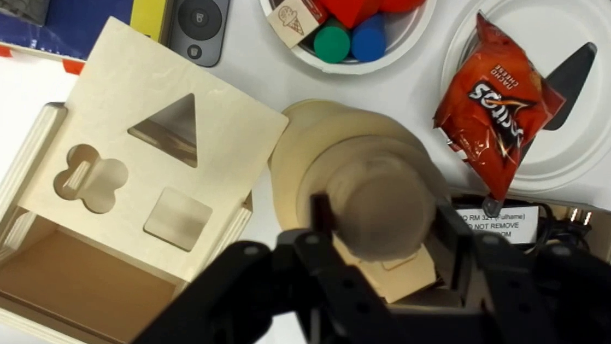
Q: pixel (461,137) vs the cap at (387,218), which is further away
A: Pixel (461,137)
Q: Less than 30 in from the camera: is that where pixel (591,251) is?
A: Yes
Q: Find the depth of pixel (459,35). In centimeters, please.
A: Approximately 39.9 cm
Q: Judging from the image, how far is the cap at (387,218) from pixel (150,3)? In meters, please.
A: Approximately 0.279 m
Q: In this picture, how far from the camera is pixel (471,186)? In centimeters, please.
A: Approximately 44.1 cm
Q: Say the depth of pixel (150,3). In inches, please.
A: Approximately 12.9 in
